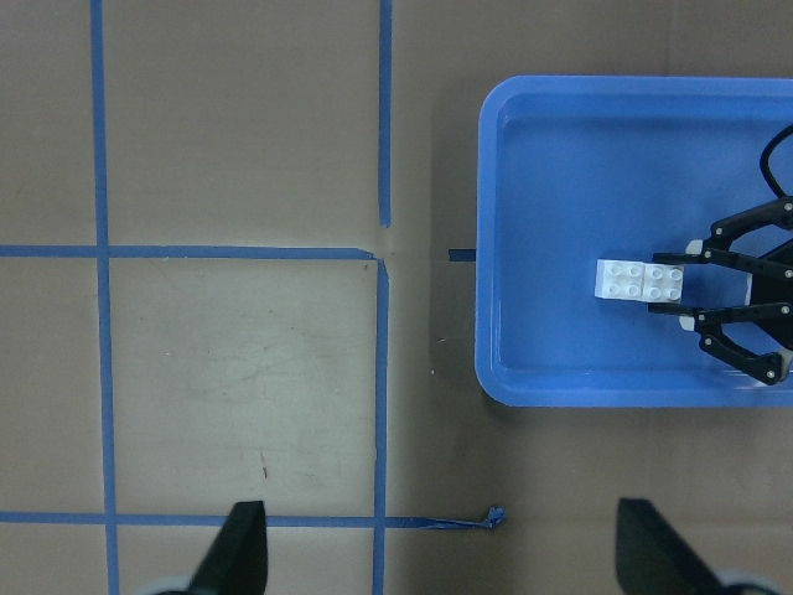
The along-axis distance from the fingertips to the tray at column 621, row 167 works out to 13.6 in.
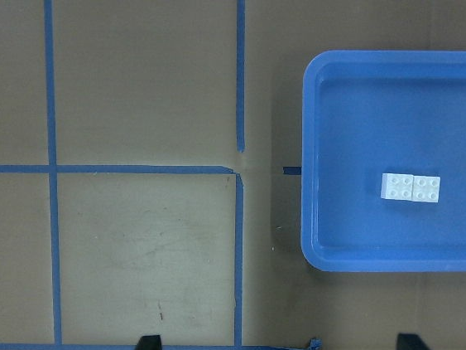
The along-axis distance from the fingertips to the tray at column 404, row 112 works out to 13.7 in.
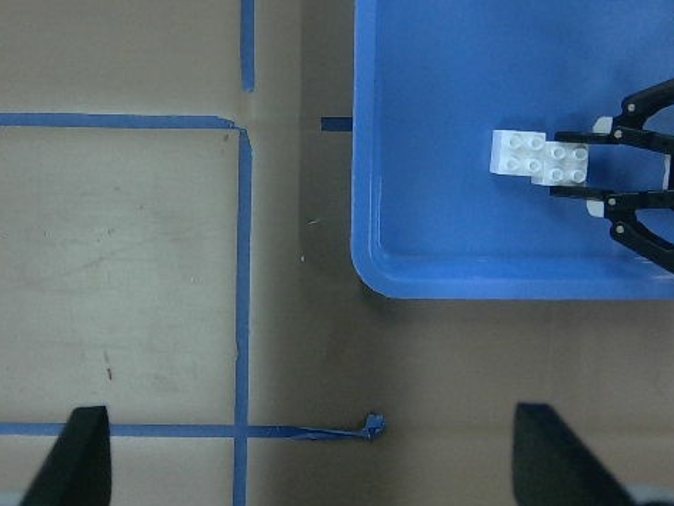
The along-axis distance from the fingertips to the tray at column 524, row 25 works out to 13.7 in.
